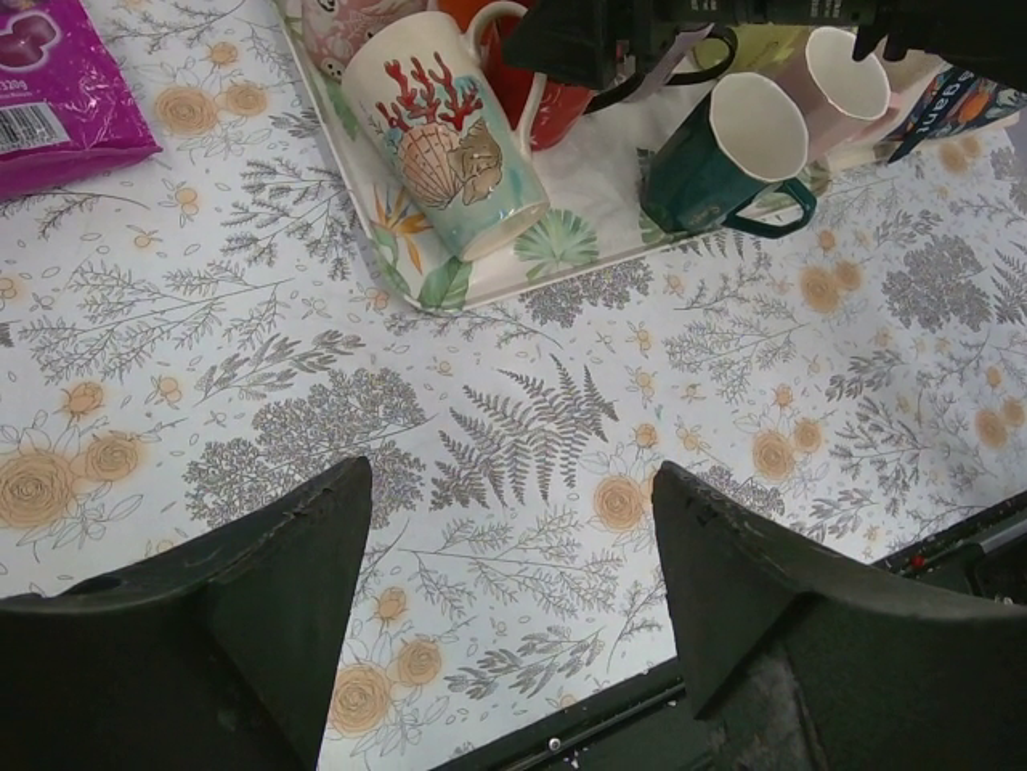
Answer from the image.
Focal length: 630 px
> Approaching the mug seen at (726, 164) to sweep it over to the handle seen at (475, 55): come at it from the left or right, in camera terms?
right
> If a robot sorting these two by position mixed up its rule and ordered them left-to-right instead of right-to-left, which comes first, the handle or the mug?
the handle
